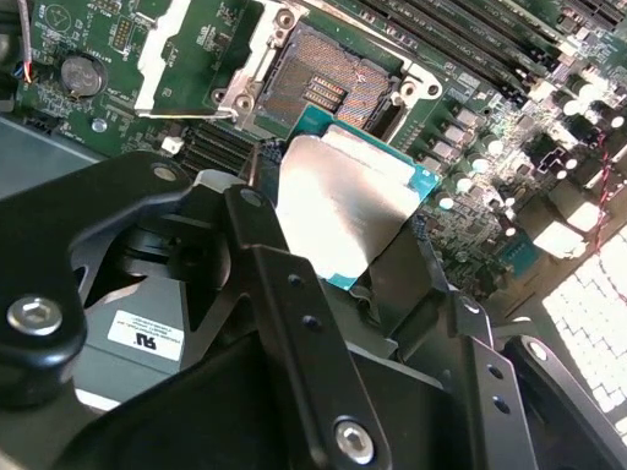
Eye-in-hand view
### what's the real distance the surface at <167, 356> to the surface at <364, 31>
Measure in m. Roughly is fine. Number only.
0.17

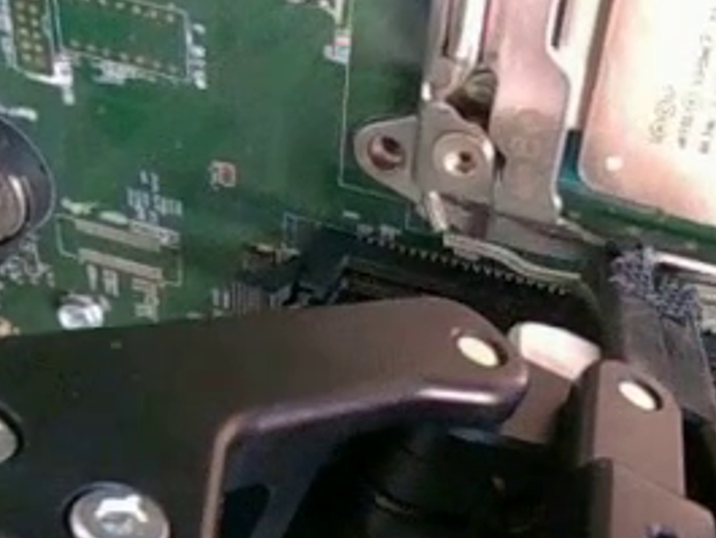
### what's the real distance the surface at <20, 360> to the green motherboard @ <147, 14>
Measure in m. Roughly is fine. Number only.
0.09

